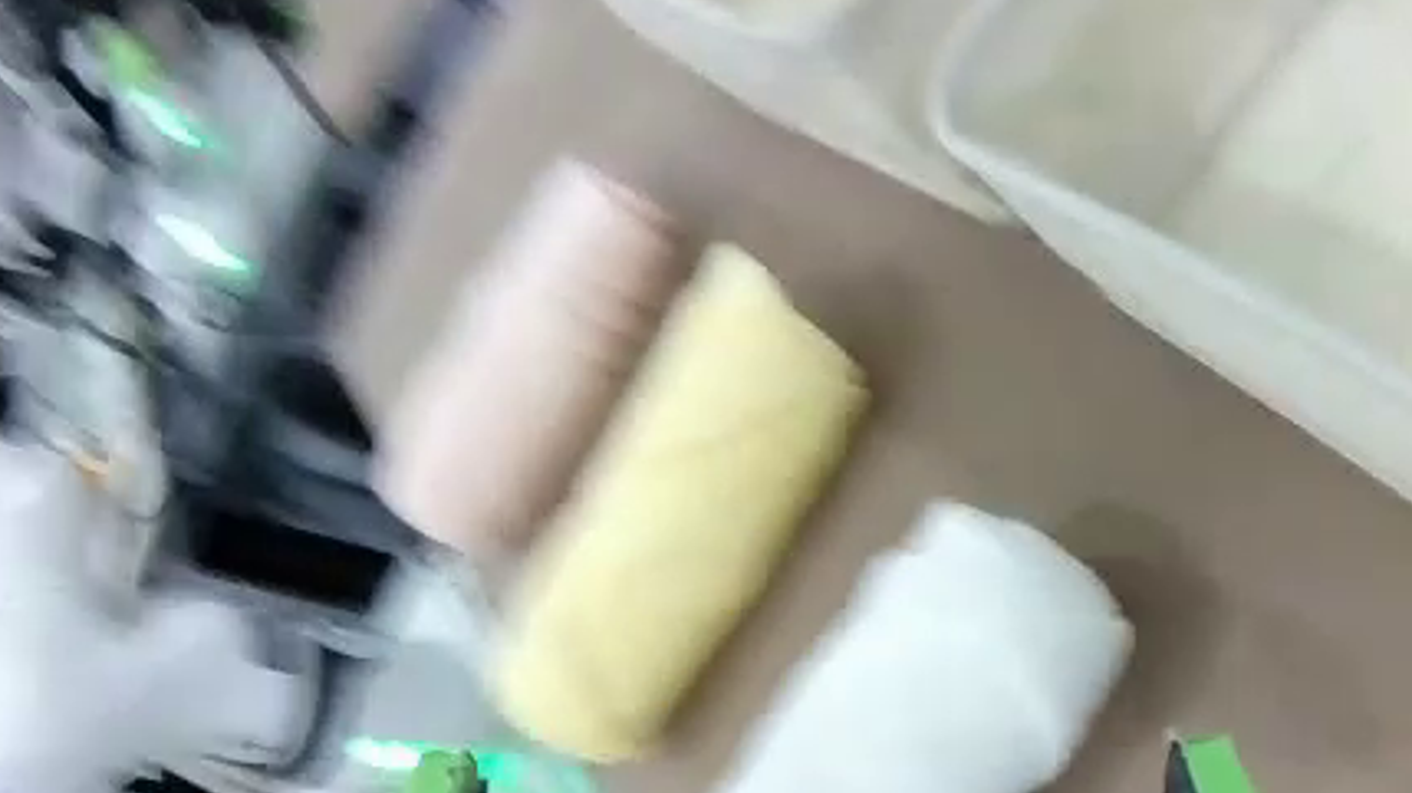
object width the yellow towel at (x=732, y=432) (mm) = 92
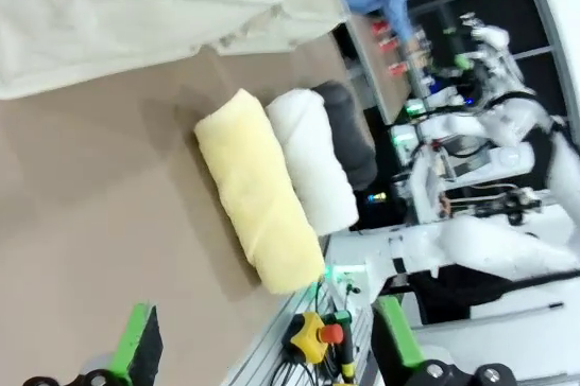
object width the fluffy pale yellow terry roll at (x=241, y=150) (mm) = 75
